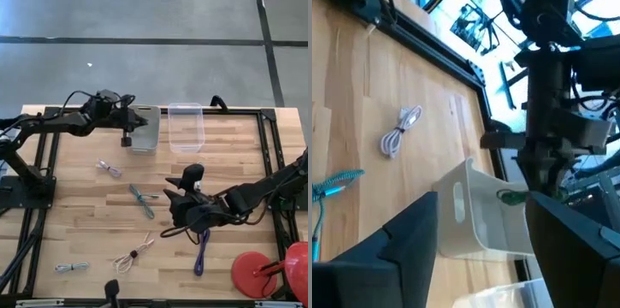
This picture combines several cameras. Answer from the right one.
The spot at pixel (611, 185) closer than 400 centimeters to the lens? Yes.
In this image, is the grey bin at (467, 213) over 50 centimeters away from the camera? No.
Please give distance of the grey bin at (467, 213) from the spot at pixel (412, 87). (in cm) 27.9 centimeters.
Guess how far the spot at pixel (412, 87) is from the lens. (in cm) 52.5 centimeters.
